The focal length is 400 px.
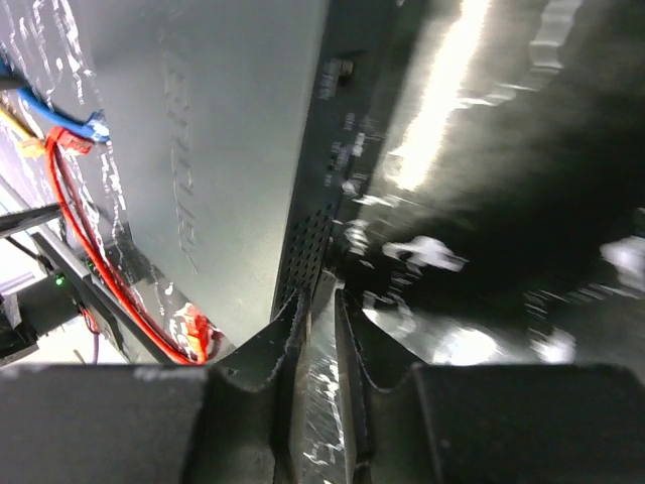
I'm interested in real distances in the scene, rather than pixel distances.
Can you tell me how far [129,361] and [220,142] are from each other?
49.3 centimetres

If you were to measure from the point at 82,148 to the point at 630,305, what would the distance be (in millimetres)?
288

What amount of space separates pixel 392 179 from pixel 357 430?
7.0 cm

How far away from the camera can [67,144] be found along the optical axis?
0.256 meters

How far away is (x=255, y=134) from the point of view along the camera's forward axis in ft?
0.327

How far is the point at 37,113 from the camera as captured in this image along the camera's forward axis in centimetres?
29.0

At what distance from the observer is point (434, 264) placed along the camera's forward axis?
116mm

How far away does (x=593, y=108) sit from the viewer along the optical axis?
0.073 metres

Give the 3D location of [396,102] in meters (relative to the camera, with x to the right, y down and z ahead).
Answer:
(0.018, -0.036, 0.099)

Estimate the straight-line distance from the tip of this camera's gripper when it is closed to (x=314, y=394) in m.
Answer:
0.084

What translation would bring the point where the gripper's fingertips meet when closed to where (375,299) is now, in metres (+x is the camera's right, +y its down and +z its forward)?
(0.019, 0.000, -0.009)

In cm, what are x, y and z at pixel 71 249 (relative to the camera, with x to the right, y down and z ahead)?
(-29.7, 0.4, 45.4)

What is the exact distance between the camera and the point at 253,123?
0.321ft

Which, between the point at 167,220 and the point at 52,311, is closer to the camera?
the point at 167,220

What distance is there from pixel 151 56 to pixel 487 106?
93 mm

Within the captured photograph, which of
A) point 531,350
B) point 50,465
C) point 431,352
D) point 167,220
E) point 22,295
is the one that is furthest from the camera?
point 22,295

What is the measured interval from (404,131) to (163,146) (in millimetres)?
82

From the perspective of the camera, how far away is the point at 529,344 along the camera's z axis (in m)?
0.107

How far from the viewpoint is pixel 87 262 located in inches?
16.98

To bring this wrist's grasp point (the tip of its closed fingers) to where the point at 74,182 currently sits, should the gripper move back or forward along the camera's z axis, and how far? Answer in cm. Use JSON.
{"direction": "forward", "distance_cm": 16.4}

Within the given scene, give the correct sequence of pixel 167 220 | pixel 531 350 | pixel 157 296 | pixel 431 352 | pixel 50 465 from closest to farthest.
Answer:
pixel 50 465, pixel 531 350, pixel 431 352, pixel 167 220, pixel 157 296

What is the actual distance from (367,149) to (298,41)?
41mm

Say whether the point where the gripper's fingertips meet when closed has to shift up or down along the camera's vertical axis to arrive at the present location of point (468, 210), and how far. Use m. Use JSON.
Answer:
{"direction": "up", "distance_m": 0.029}

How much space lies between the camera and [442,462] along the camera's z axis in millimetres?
30

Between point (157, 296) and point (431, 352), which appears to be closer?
point (431, 352)

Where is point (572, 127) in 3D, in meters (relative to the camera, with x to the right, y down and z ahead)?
(0.049, -0.023, 0.077)

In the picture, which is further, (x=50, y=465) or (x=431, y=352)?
(x=431, y=352)
